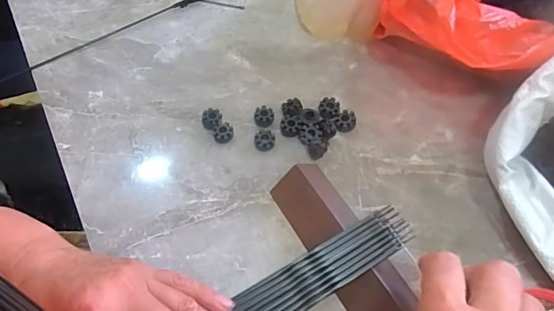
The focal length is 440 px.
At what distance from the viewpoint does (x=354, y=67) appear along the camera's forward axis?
46.6 cm

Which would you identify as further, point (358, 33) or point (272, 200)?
point (358, 33)

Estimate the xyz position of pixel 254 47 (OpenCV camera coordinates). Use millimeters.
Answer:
(-25, -120, 476)

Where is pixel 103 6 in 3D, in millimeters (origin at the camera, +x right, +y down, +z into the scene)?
(-214, -183, 499)

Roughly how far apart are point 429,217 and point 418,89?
0.139m

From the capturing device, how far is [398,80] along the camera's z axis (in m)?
0.462

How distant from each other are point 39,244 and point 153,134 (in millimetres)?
145

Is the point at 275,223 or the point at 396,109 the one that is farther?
the point at 396,109

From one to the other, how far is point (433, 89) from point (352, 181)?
0.140m

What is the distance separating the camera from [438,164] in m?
0.414

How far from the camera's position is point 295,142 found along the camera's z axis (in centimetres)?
41.5

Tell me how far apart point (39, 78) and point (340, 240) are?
35.2 centimetres

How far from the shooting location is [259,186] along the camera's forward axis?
0.389 meters

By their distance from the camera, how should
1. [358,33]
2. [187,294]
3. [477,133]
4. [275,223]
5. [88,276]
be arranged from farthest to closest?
[358,33] > [477,133] > [275,223] > [187,294] > [88,276]

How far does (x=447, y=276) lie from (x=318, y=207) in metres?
0.110

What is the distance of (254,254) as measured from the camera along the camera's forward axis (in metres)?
0.359

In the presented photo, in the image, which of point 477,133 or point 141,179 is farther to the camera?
point 477,133

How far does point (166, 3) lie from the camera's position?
0.503 meters

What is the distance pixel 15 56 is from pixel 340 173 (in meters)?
0.553

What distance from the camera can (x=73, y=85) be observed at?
17.14 inches

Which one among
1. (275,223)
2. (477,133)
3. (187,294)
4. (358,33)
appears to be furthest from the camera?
(358,33)

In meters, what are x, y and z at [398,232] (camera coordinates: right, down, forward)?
(0.087, 0.056, 0.344)

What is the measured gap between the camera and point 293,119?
1.355ft
